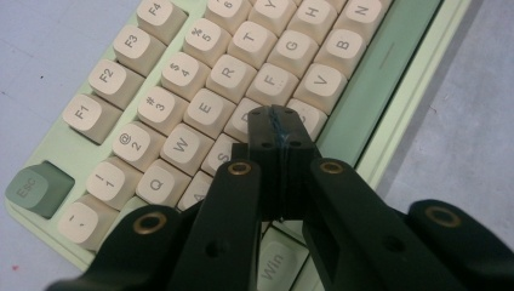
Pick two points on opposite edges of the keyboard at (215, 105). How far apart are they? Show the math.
Real span ≈ 19.7 cm
Edge pixels: (30, 159), (449, 39)
Span in the image = sqrt((449 - 30)^2 + (159 - 39)^2) = 436 px
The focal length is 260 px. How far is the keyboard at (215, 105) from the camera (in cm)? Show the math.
Distance from the camera = focal length * real span / span in the image = 260 * 19.7 / 436 = 11.7 cm
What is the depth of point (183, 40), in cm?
12.5
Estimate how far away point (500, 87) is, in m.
0.125
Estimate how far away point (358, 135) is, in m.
0.103
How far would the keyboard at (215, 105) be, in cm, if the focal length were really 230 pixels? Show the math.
Distance from the camera = focal length * real span / span in the image = 230 * 19.7 / 436 = 10.4 cm
